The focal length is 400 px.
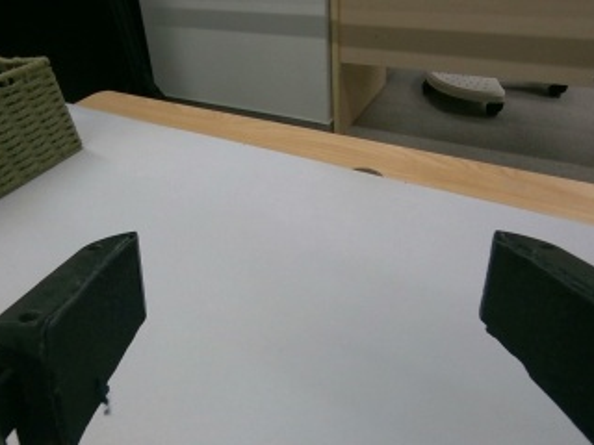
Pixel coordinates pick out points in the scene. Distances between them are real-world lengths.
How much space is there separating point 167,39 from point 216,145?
1504 mm

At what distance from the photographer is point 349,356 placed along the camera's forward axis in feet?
0.886

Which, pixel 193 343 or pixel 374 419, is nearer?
pixel 374 419

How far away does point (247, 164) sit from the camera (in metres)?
0.461

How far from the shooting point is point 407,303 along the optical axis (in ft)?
0.984

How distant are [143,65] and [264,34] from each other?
48.7cm

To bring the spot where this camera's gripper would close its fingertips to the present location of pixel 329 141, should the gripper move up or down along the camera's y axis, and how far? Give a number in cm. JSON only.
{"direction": "up", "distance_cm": 11.1}

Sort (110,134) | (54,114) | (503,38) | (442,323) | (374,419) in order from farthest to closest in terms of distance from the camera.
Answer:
(503,38) > (110,134) > (54,114) > (442,323) > (374,419)

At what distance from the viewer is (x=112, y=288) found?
0.079 m

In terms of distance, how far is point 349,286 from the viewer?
315 mm

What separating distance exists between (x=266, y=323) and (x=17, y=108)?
378 millimetres

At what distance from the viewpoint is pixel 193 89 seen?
1.858 m

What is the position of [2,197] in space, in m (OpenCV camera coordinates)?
(-0.340, -0.029, 0.447)

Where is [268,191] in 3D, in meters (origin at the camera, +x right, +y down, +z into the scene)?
(-0.030, -0.032, 0.417)

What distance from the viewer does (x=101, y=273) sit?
0.075 m

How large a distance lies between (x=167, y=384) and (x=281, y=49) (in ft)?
4.860

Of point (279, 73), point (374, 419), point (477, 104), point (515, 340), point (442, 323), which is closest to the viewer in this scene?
point (515, 340)

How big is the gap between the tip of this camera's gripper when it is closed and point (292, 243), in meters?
0.244

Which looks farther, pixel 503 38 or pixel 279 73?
pixel 279 73

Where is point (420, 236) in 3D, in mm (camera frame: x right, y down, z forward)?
(105, 12, 351)

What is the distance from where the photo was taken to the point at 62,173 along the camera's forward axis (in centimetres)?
47.8

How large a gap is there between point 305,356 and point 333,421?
1.81 inches

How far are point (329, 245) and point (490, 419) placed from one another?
17.1 cm

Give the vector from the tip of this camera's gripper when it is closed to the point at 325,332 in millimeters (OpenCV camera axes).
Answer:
(17, 71, 172)

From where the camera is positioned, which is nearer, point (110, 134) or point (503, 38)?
point (110, 134)

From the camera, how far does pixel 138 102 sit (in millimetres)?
671

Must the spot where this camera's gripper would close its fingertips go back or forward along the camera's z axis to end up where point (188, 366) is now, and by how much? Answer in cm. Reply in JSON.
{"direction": "forward", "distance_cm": 15.9}
